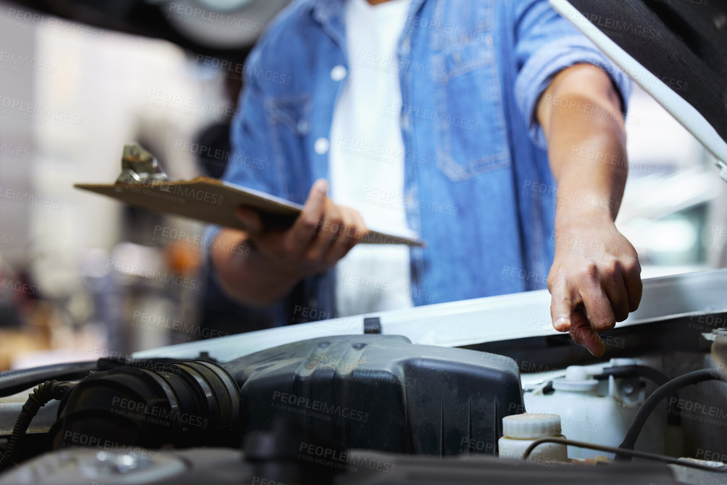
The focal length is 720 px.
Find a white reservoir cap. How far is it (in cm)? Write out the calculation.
Position in the image: (531, 425)
Edge pixels: (502, 427), (560, 425)
Span in pixels = sqrt((560 - 502)**2 + (427 - 425)**2) = 58 px
Actual span ~ 5.3 cm
Depth = focal length * actual span / span in pixels = 720 * 5.3 / 58 = 65.8 cm
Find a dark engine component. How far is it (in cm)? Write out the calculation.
Position in the image: (306, 396)
Edge pixels: (62, 407), (520, 392)
Span in pixels = sqrt((520 - 62)**2 + (407 - 392)**2) = 458 px
Actual span ~ 45.7 cm
Depth = focal length * actual span / span in pixels = 720 * 45.7 / 458 = 71.8 cm
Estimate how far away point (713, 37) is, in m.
0.722
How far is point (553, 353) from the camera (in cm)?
88.0
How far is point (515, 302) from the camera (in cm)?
88.7
